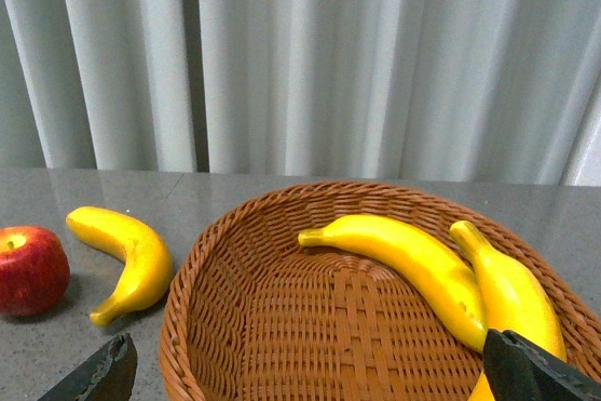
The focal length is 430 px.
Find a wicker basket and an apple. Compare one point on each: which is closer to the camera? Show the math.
Wicker basket: at (315, 376), depth: about 28.3 cm
Apple: at (17, 263), depth: about 31.8 cm
Comparison: 28.3 < 31.8
Closer to the camera: wicker basket
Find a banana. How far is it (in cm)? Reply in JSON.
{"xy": [113, 232], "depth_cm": 39.8}
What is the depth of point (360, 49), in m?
0.569
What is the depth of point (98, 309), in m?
0.328
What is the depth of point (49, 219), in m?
0.499
